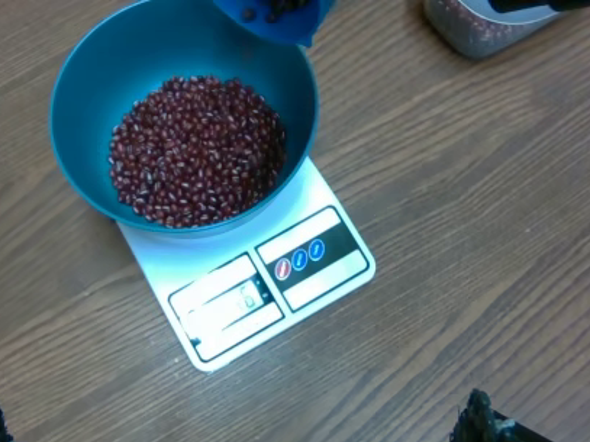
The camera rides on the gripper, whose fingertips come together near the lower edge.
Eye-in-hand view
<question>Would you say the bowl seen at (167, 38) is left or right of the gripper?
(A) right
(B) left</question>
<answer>B</answer>
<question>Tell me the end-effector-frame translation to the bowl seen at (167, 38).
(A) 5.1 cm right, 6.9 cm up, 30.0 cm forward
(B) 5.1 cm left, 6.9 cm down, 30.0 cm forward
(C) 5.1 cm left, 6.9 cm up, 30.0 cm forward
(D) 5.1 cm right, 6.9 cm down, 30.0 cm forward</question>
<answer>C</answer>
